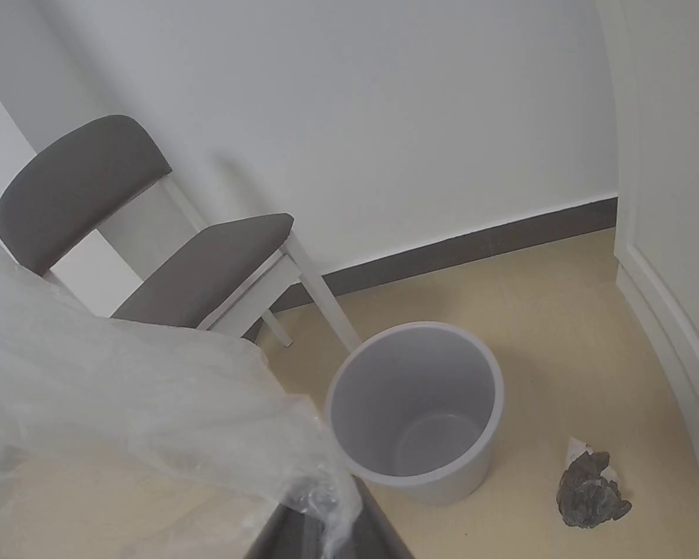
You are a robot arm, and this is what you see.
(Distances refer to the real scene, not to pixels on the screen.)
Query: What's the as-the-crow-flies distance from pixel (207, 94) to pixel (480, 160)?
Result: Approx. 67.4 centimetres
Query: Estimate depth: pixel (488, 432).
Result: Approx. 27.0 centimetres
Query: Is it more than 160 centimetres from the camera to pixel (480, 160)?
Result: No
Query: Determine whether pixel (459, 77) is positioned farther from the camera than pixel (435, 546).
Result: Yes
